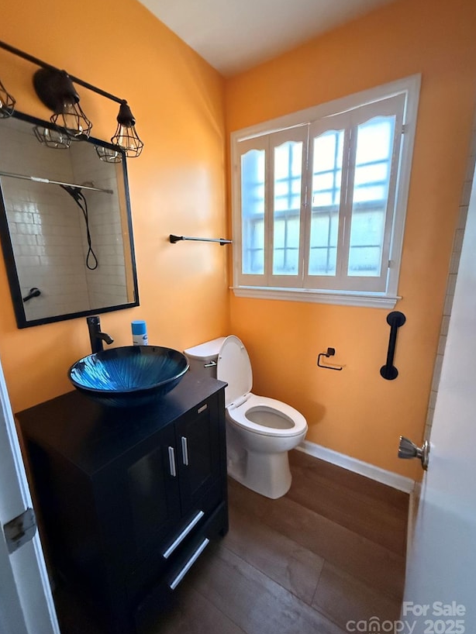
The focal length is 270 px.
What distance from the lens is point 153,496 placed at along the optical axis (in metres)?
0.96

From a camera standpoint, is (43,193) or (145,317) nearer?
(43,193)

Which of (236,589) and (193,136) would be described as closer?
(236,589)

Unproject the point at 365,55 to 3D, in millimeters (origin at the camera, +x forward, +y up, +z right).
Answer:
(1384, 1360, 662)

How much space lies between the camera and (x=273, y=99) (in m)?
1.67

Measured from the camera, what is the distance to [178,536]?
1.06 meters

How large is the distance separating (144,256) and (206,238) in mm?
492

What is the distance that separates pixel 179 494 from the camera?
106cm

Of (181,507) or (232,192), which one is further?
(232,192)

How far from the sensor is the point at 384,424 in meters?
1.64

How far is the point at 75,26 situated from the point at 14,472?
1572 mm

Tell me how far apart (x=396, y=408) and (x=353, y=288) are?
755mm

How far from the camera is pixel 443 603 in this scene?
438 millimetres

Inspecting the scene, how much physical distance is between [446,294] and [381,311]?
1.00 feet

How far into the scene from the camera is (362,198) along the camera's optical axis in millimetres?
1509

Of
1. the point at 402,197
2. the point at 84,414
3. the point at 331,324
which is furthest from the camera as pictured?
the point at 331,324

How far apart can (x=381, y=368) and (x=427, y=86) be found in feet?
4.72

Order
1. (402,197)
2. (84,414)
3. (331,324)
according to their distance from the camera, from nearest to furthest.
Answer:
(84,414) < (402,197) < (331,324)

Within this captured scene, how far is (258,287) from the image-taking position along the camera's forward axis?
6.39ft

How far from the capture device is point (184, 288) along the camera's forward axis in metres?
1.67

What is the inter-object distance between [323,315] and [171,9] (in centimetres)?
179

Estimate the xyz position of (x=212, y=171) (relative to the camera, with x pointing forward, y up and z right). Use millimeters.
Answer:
(1794, 986, -177)

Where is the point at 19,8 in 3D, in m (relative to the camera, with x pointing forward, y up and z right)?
(0.90, 1.06, -0.75)
